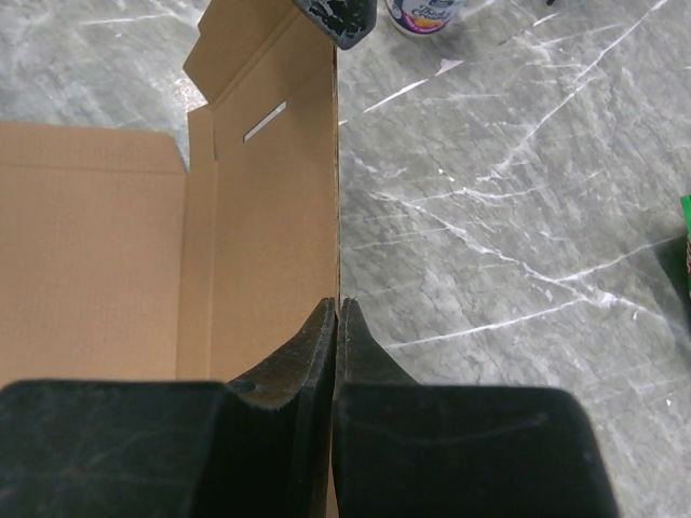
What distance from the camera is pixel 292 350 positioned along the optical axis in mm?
96

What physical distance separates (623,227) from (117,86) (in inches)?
16.15

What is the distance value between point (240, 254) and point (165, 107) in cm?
14.4

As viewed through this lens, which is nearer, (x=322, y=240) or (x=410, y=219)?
(x=322, y=240)

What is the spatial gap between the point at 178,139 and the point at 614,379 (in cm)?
38.2

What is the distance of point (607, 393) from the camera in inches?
13.38

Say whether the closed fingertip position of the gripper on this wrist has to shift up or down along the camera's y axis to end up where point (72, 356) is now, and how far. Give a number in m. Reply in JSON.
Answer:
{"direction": "down", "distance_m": 0.040}

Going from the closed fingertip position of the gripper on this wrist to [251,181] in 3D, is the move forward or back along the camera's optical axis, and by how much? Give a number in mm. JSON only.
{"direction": "forward", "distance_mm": 66}

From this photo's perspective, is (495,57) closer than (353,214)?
No

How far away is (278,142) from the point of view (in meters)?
0.194

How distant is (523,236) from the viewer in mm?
340

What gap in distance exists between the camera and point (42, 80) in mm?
276

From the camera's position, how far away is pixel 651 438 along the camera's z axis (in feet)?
1.128

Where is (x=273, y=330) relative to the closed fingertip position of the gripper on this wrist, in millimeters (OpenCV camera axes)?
(-29, 13, 33)

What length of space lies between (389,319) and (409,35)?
0.223 meters

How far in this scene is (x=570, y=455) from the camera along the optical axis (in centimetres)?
3.0

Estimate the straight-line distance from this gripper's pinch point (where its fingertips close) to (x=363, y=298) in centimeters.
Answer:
15.7

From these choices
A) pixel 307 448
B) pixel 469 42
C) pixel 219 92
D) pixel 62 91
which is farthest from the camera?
pixel 469 42

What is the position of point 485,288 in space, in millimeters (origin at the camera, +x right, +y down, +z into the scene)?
(101, 25, 327)

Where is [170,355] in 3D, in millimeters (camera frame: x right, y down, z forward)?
(-112, 60, 257)

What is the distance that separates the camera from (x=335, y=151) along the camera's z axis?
15.8cm

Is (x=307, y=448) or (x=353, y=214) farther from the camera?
(x=353, y=214)

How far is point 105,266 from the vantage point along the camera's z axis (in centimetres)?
25.9

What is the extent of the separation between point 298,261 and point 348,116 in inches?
7.26

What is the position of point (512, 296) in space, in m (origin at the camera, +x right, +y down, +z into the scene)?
(0.124, 0.031, 0.331)

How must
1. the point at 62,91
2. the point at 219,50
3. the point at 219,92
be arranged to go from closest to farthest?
1. the point at 219,50
2. the point at 219,92
3. the point at 62,91

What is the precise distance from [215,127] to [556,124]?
0.914ft
